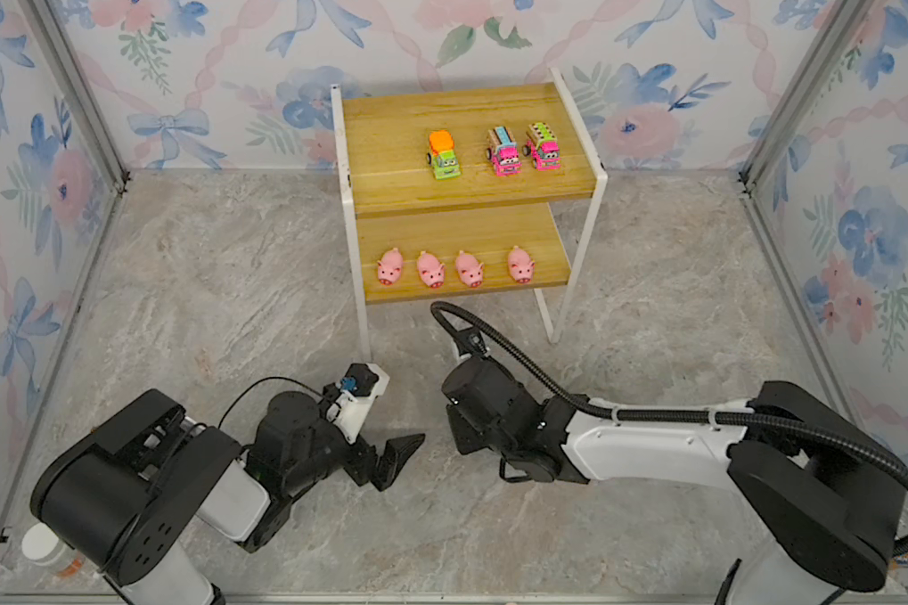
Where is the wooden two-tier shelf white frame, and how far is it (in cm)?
(473, 190), 75.3 cm
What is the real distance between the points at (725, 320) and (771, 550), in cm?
54.6
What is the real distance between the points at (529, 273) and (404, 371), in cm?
24.9
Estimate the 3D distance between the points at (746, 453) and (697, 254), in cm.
70.0
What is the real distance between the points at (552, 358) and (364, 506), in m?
0.348
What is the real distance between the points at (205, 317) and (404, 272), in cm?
35.6
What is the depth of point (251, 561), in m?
0.818
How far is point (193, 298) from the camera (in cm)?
106.4
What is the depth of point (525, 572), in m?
0.811
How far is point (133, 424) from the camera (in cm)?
52.2
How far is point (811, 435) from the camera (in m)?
0.459
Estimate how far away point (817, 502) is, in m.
0.458
